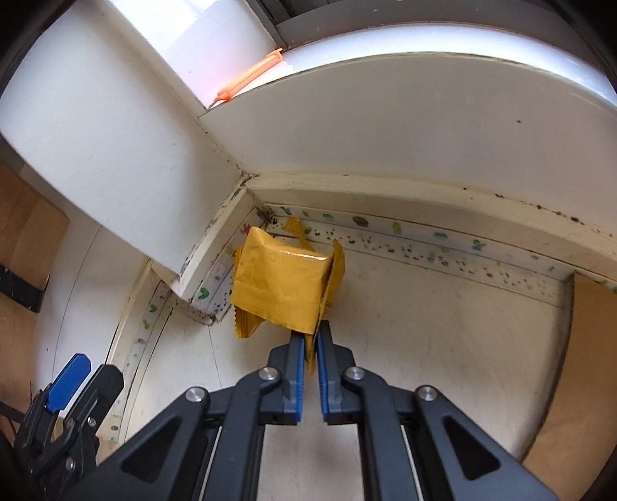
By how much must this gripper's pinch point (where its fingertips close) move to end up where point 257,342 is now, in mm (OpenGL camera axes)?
(-38, -19, -31)

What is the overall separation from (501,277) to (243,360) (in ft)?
0.597

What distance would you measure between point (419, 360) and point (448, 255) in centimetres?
6.6

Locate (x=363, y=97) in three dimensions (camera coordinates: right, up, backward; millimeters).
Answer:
(24, 74, -84)

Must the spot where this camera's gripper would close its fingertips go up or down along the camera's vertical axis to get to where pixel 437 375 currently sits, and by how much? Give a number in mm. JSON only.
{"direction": "down", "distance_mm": 23}

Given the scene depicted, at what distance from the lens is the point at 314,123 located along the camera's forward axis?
110 millimetres

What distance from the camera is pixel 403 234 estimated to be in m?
0.143

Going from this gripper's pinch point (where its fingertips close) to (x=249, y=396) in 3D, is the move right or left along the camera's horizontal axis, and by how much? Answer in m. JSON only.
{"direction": "left", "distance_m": 0.020}

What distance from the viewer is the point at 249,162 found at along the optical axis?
0.169 meters

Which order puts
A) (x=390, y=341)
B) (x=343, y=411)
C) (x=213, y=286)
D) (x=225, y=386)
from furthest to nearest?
1. (x=213, y=286)
2. (x=225, y=386)
3. (x=390, y=341)
4. (x=343, y=411)

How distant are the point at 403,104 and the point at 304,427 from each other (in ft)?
0.580

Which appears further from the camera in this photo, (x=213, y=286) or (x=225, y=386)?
(x=213, y=286)

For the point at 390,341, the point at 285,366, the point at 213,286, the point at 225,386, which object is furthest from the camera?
the point at 213,286

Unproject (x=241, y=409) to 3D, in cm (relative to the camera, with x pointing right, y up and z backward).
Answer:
(-2.1, -4.4, -6.0)

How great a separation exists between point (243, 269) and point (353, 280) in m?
0.070

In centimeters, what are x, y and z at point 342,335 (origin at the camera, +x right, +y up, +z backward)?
(2.0, -4.3, -13.8)

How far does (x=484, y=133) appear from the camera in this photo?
0.219 feet

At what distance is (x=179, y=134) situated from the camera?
135mm

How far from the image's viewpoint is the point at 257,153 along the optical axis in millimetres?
154

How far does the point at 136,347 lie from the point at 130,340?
0.013 m

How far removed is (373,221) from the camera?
0.490 ft

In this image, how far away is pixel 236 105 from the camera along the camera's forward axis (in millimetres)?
116

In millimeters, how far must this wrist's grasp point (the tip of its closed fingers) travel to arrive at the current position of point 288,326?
28

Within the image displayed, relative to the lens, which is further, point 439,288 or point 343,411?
point 439,288

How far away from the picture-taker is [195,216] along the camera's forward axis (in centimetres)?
16.9

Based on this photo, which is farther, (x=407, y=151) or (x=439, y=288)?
(x=439, y=288)

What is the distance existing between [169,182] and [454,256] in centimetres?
20.0
